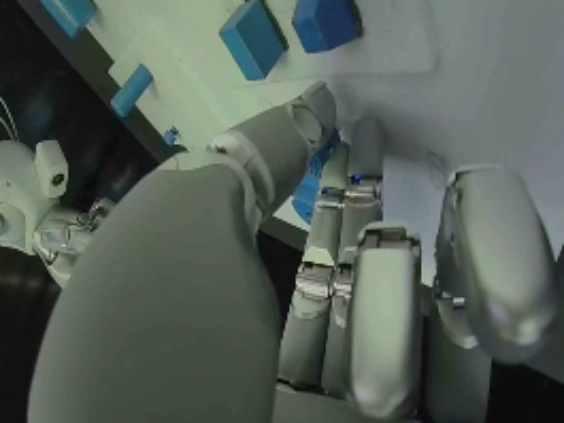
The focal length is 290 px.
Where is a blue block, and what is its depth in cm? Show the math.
Pixel: (252, 35)
Opposite edges: (236, 9), (272, 69)
Apparent span = √((272 - 236)² + (69 - 9)²) = 70 px
Physical span ≈ 2.4 cm
Depth = focal length × physical span / apparent span = 290 × 2.4 / 70 = 9.9 cm
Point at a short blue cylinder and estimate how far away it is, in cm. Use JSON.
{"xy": [124, 98], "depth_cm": 21.2}
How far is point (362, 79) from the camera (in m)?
0.113
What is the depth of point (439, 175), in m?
0.121
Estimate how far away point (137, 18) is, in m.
0.188
